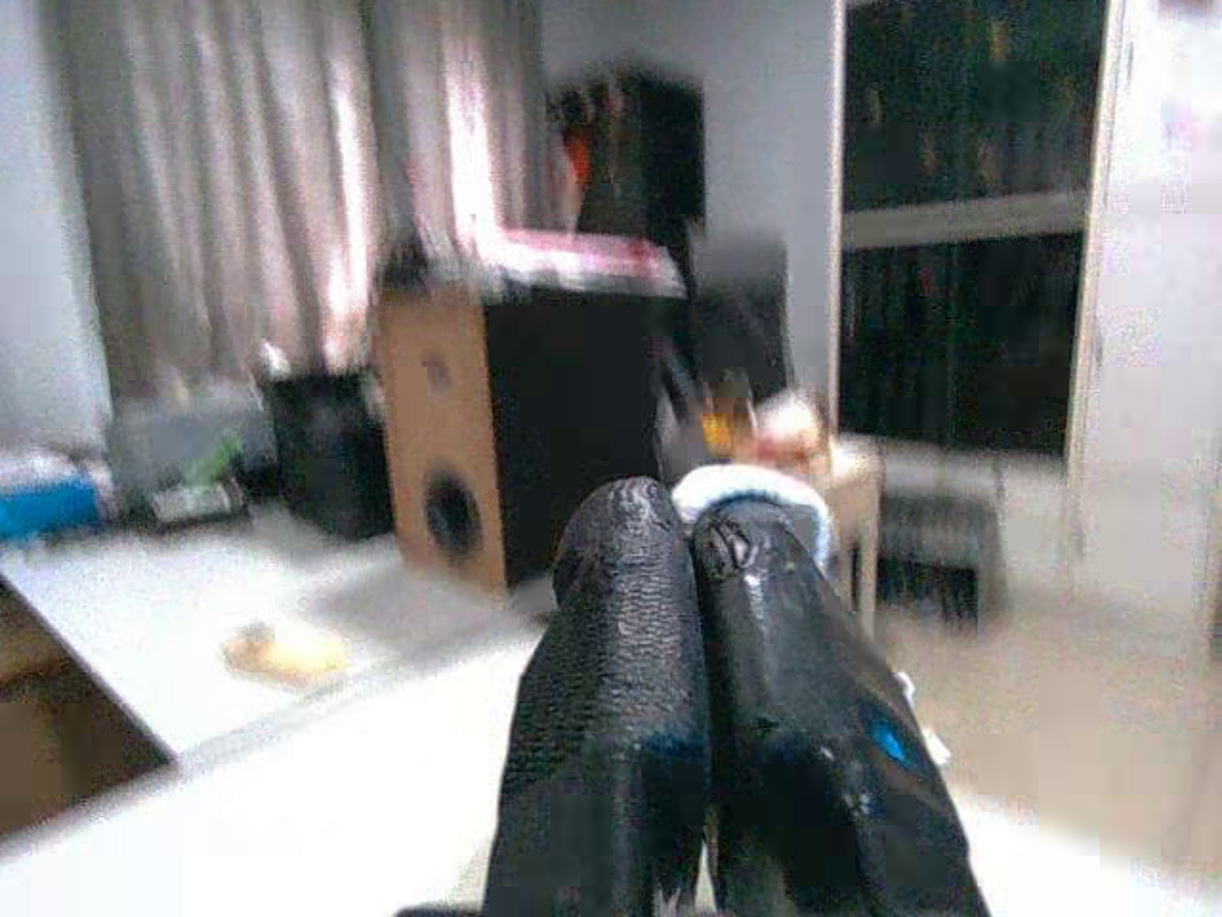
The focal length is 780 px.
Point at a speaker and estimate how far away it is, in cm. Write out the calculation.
Position in the image: (520, 390)
Edges: (506, 588), (523, 284)
Size in pixels = √((523 − 506)² + (588 − 284)²) = 304 px
Physical size ≈ 33.3 cm
Distance = focal length × physical size / size in pixels = 780 × 33.3 / 304 = 85.4 cm
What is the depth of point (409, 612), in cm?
88.0
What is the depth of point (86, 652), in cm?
83.1
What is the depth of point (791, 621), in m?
0.069
